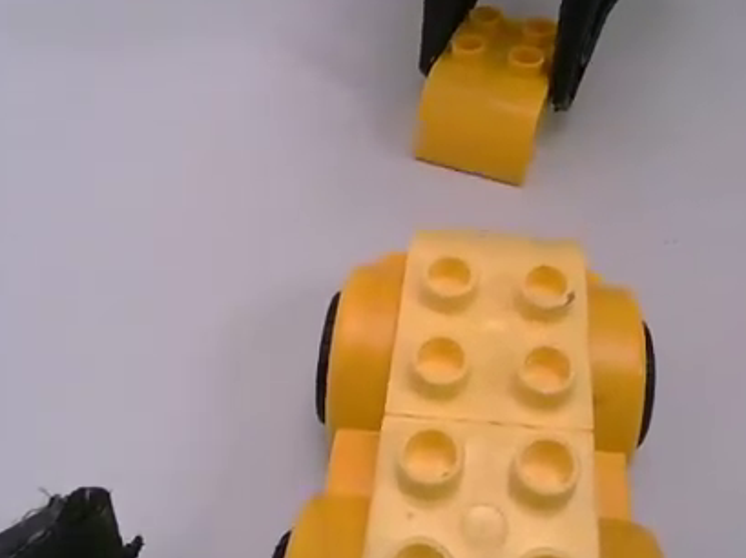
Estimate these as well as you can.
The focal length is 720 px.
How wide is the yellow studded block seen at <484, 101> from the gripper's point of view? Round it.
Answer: Roughly 3cm.
